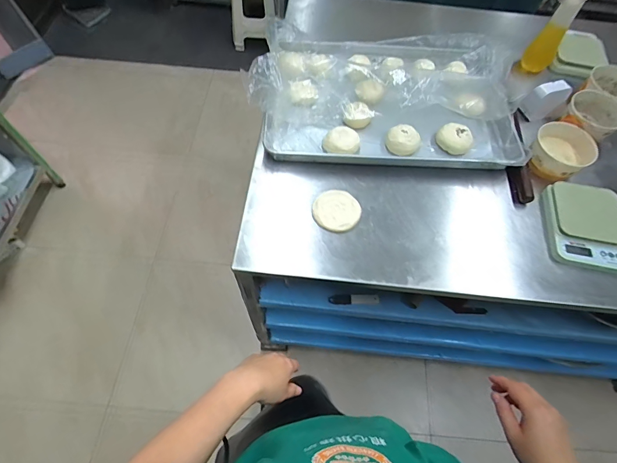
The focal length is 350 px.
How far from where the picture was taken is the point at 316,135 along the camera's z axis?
88.8cm

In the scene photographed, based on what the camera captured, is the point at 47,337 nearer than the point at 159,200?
Yes

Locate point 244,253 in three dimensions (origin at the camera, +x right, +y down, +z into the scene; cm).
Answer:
(-12.9, 4.5, 71.5)

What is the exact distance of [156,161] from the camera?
1.96 meters

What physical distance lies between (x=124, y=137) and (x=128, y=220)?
0.64 m

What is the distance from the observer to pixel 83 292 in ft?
5.08

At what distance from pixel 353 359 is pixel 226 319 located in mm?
560

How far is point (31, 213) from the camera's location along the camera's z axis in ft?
5.72

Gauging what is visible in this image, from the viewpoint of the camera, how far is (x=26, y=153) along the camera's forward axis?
5.295ft

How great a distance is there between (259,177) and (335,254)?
0.26 m

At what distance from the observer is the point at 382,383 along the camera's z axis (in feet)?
4.83

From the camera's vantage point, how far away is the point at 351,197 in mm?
769

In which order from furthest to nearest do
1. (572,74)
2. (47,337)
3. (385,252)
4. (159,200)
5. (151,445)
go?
(159,200), (47,337), (572,74), (385,252), (151,445)

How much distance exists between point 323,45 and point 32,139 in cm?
191.5

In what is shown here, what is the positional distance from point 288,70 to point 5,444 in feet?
5.27

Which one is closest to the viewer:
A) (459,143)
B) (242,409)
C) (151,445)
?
(151,445)

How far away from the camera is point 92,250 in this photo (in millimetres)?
1669

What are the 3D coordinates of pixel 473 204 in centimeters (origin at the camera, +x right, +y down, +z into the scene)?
(38.9, -6.4, 83.4)

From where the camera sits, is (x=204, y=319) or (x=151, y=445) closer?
(x=151, y=445)

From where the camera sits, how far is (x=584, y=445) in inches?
54.88

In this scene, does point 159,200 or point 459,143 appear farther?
point 159,200

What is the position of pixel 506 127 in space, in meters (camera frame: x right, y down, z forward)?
(0.512, -0.270, 0.912)

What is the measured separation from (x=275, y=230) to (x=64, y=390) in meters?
1.21
